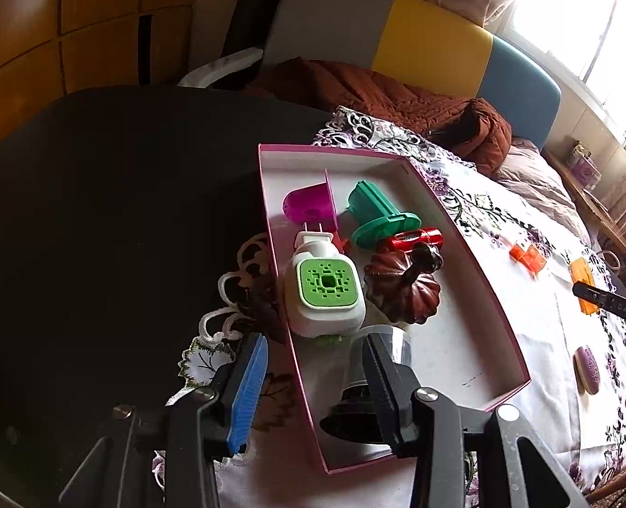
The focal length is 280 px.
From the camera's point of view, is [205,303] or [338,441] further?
[205,303]

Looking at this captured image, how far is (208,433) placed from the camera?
0.194 feet

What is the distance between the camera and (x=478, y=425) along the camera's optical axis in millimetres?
60

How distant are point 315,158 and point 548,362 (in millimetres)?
368

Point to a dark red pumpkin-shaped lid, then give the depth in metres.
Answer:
[404, 298], 0.190 metres

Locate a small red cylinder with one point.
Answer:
(413, 236)

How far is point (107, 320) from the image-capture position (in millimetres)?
167

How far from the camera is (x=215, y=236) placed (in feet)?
0.780

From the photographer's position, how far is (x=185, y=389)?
15.2 cm

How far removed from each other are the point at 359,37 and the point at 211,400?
3.379 feet

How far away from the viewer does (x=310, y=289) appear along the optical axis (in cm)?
16.9

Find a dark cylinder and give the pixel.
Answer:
(394, 339)

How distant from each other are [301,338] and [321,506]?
4.54 inches

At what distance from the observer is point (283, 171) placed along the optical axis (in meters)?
0.309

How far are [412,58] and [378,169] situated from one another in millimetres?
723

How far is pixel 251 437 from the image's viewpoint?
0.471 feet

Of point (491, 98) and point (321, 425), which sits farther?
point (491, 98)

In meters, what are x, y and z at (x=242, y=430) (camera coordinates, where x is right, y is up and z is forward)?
(-0.020, -0.050, 0.068)

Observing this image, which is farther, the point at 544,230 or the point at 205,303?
the point at 544,230

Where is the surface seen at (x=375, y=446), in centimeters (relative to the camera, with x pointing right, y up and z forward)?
(4.1, -12.6, 15.1)
